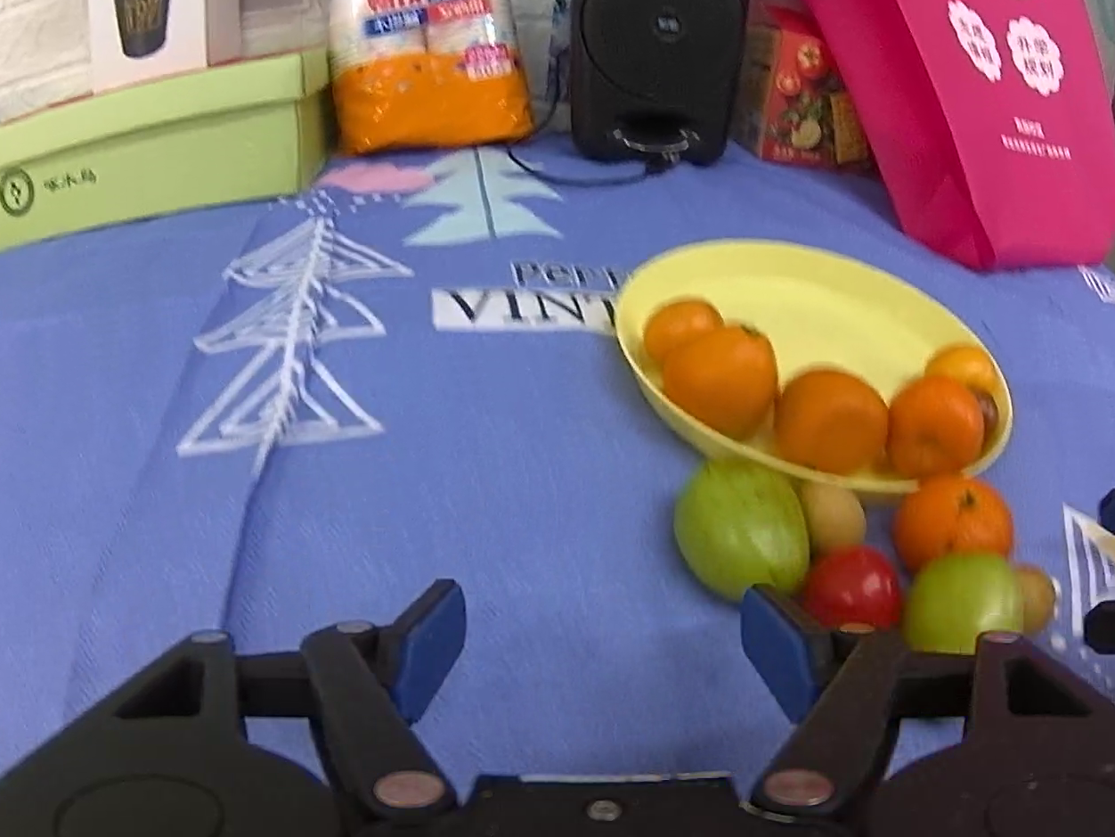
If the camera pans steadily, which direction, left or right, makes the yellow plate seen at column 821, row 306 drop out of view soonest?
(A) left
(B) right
A
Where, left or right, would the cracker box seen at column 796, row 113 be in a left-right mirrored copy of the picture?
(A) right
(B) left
B
